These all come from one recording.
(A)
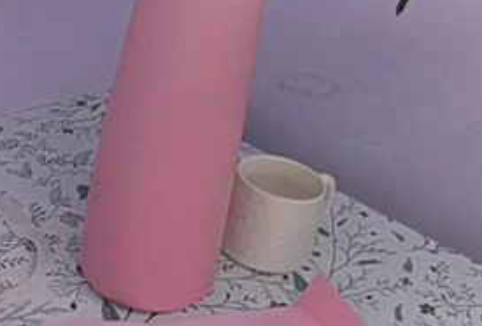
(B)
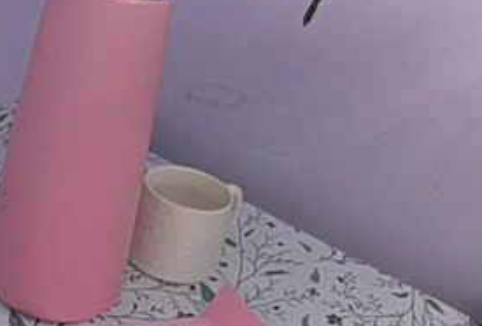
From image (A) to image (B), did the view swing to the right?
Yes
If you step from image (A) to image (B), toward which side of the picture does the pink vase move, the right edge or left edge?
Left edge
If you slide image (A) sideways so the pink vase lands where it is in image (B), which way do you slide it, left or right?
Left
